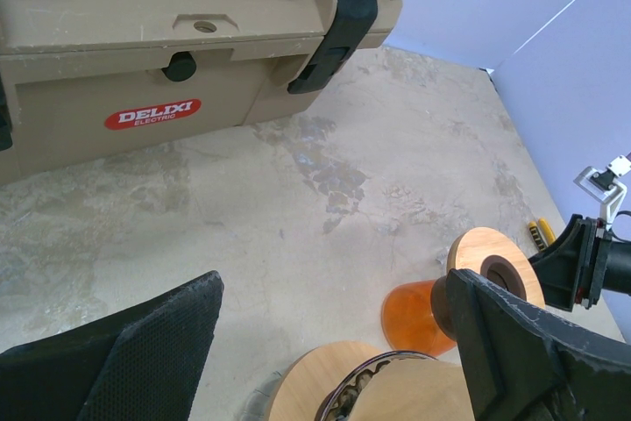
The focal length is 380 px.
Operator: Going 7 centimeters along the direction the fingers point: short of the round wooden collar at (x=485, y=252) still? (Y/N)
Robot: Y
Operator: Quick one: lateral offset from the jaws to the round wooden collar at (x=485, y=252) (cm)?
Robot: Right 12.4 centimeters
